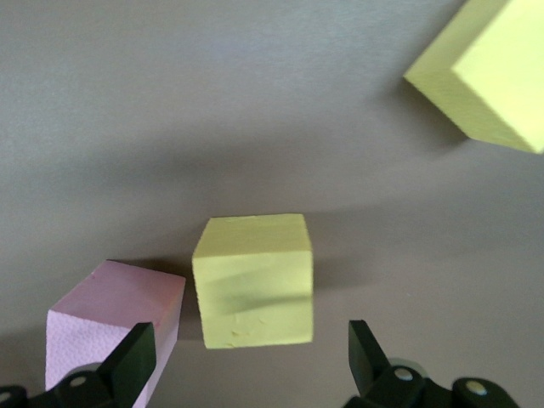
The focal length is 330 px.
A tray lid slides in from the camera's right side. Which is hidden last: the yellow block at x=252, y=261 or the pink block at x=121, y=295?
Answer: The pink block
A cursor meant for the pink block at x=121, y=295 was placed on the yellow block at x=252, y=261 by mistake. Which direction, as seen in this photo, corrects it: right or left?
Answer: Left
